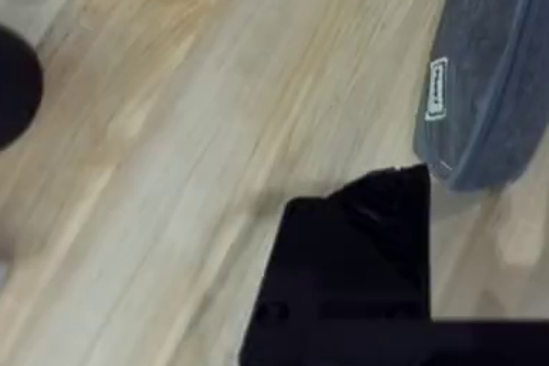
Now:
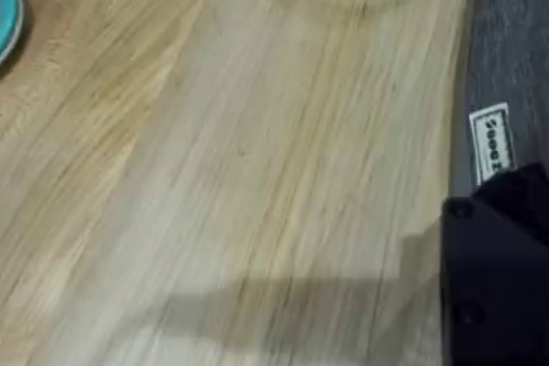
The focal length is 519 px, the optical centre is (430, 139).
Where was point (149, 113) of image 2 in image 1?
[208, 14]
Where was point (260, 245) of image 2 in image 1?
[271, 120]
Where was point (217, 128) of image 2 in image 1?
[253, 34]
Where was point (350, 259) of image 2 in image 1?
[329, 141]
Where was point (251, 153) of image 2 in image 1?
[274, 55]
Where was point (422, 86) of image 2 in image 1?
[405, 27]
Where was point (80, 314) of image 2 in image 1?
[151, 141]
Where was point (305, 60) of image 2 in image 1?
out of view
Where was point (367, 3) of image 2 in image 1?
out of view
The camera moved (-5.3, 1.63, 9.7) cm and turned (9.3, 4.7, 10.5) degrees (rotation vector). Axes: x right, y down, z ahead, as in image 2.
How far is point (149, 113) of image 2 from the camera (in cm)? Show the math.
Match in image 1: (208, 14)
Lens distortion: small
Corrected for the turn = (208, 14) rotated by (-9.3, -4.7, -10.5) degrees = (149, 144)
Disparity in y = 144 - 113 = 31 px
Pixels from centre = 144 - 139 = 5 px
Depth = (focal length * move down - pixels from centre * move ahead) / disparity = (519 * 1.63 - 5 * 9.7) / 31 = (845.97 - 48.5) / 31 = 797.47 / 31 = 25.7 cm
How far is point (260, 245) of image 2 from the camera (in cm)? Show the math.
Match in image 1: (271, 120)
Lens distortion: small
Corrected for the turn = (271, 120) rotated by (-9.3, -4.7, -10.5) degrees = (228, 240)
Disparity in x = 228 - 260 = -32 px
Pixels from centre = 228 - 430 = -202 px
Depth = (focal length * move right - pixels from centre * move ahead) / disparity = (519 * (-5.3) - (-202) * 9.7) / (-32) = (-2750.7 - (-1959.4)) / (-32) = -791.3 / (-32) = 24.7 cm
